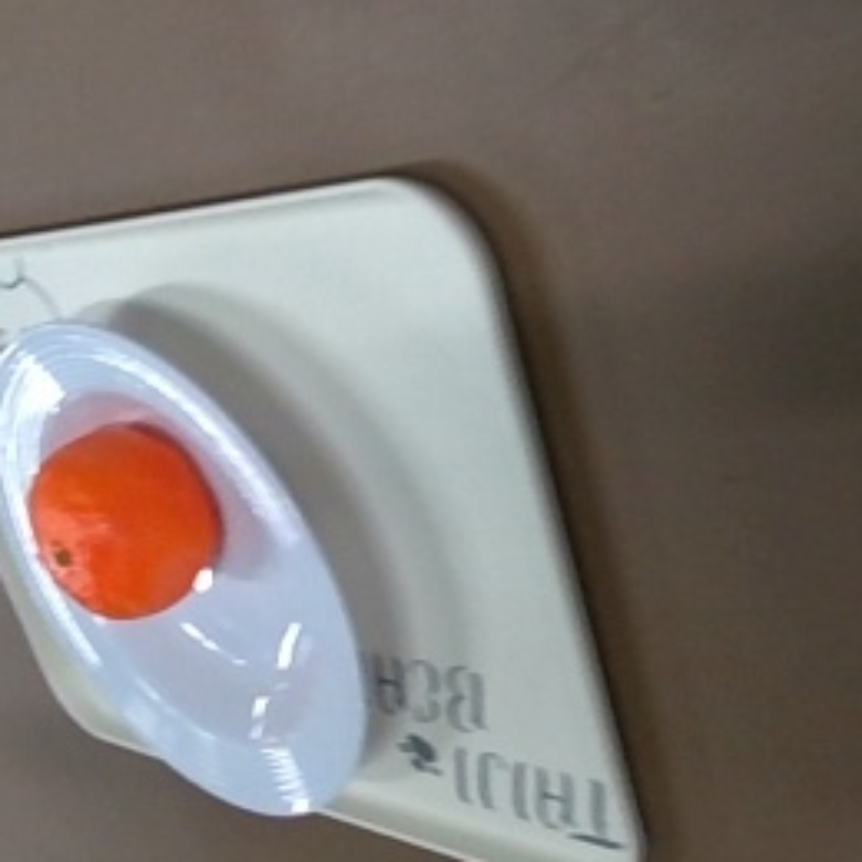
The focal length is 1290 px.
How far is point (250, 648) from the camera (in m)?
0.550
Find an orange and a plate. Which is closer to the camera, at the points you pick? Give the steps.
Orange: at (124, 518), depth ≈ 48.2 cm
Plate: at (273, 707), depth ≈ 55.1 cm
Depths: 48.2 < 55.1
Closer to the camera: orange
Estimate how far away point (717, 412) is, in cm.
34.9
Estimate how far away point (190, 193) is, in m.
0.454
